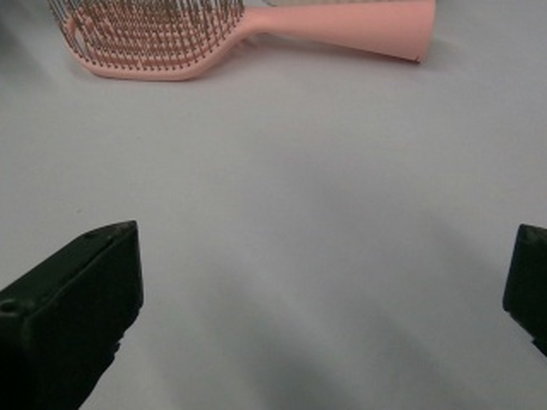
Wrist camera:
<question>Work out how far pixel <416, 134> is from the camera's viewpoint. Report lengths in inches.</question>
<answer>About 6.9 inches.</answer>
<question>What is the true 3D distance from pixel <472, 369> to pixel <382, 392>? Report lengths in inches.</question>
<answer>They're about 1.2 inches apart.</answer>
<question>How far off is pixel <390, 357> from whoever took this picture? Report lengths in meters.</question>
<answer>Maybe 0.121 meters.</answer>
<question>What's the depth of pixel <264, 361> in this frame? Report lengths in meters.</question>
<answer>Around 0.126 meters.</answer>
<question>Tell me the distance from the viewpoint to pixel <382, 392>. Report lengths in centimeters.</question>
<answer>About 11.5 centimeters.</answer>
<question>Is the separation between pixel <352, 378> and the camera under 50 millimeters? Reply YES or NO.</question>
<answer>NO.</answer>
